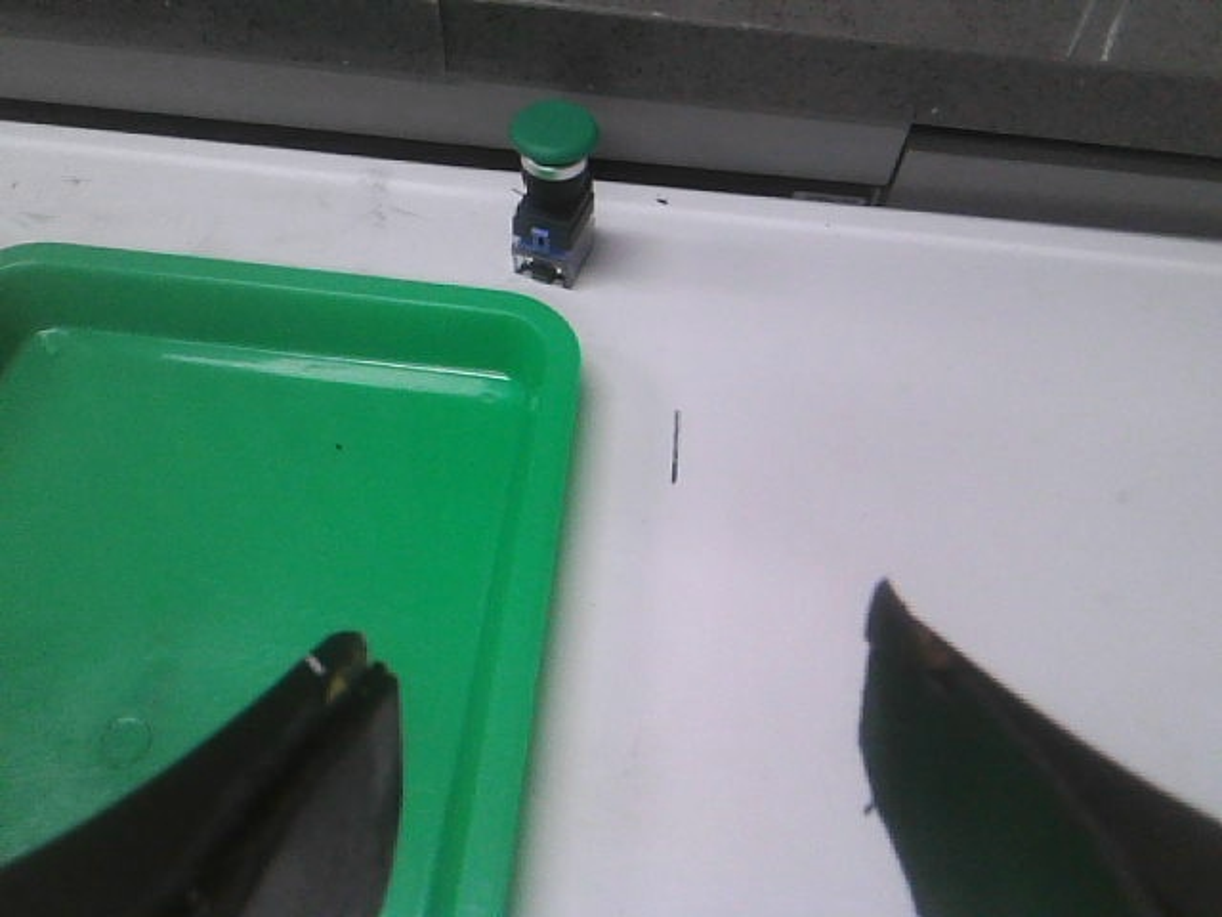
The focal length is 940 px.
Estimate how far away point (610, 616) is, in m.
0.344
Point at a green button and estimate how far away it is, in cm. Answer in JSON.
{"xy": [554, 132], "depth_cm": 39.7}
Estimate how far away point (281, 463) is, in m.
0.375
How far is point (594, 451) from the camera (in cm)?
38.8
